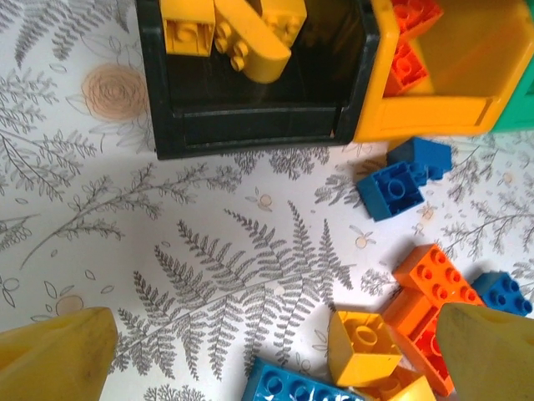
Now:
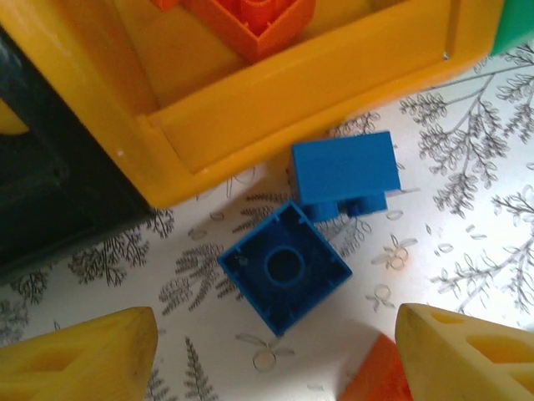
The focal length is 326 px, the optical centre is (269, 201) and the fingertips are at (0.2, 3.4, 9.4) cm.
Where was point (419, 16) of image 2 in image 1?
[473, 104]
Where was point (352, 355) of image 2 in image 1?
[402, 252]
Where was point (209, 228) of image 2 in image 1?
[346, 168]
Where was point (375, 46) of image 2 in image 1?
[455, 109]
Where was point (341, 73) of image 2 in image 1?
[440, 114]
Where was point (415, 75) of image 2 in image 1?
[461, 127]
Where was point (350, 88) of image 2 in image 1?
[440, 121]
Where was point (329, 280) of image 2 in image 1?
[415, 201]
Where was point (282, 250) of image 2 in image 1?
[395, 182]
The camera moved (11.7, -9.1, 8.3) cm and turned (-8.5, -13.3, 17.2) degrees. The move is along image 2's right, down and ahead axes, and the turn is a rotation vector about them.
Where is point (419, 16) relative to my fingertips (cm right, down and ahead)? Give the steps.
Match in image 1: (473, 104)
Lens distortion: small
With the camera's turn undone = (473, 104) rotated by (8.5, 13.3, -17.2) degrees = (561, -65)
Shift in x = 561 − 419 = 142 px
Pixels from centre = 561 − 269 = 292 px
Depth = (focal length × move right − pixels from centre × move ahead) / shift = (326 × 11.7 − 292 × 8.3) / 142 = (3814.2 − 2423.6) / 142 = 1390.6 / 142 = 9.8 cm
Right of the camera = (x − centre x) × depth / focal length = (419 − 269) × 9.8 / 326 = 4.5 cm
Down from the camera = (y − centre y) × depth / focal length = (16 − 201) × 9.8 / 326 = -5.6 cm
From the fingertips = (right, down, depth) − fingertips = (4.5, -5.6, 9.8) − (0.2, 3.4, 9.4) = (4.3, -9.0, 0.4) cm
Between the fingers? no
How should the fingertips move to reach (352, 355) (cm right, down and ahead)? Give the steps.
Match in image 1: (402, 252)
Lens distortion: small
With the camera's turn undone = (402, 252) rotated by (8.5, 13.3, -17.2) degrees = (503, 148)
Shift in y = 148 − 355 = -207 px
Pixels from centre = 148 − 201 = -53 px
Depth = (focal length × move down − pixels from centre × move ahead) / shift = (326 × (-9.1) − (-53) × 8.3) / (-207) = (-2966.6 − (-439.9)) / (-207) = -2526.7 / (-207) = 12.2 cm
Right of the camera = (x − centre x) × depth / focal length = (352 − 269) × 12.2 / 326 = 3.1 cm
Down from the camera = (y − centre y) × depth / focal length = (355 − 201) × 12.2 / 326 = 5.8 cm
From the fingertips = (right, down, depth) − fingertips = (3.1, 5.8, 12.2) − (0.2, 3.4, 9.4) = (2.9, 2.4, 2.8) cm
Between the fingers? no
